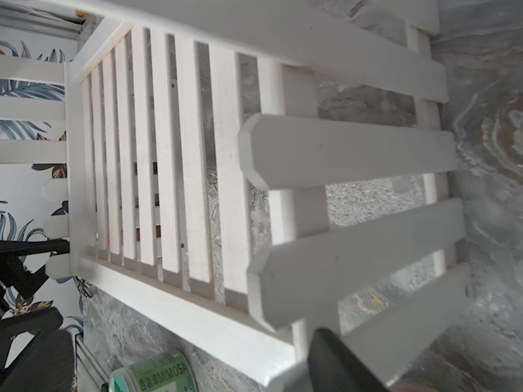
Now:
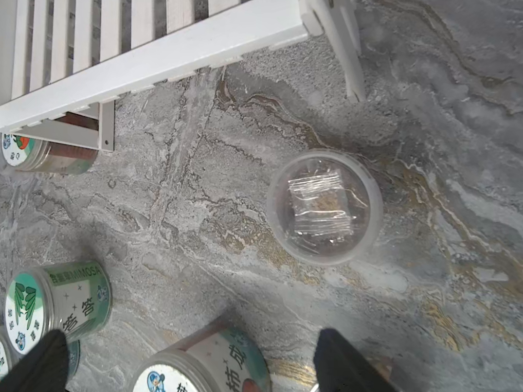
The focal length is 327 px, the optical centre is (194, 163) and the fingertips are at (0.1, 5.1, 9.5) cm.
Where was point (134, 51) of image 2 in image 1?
[162, 293]
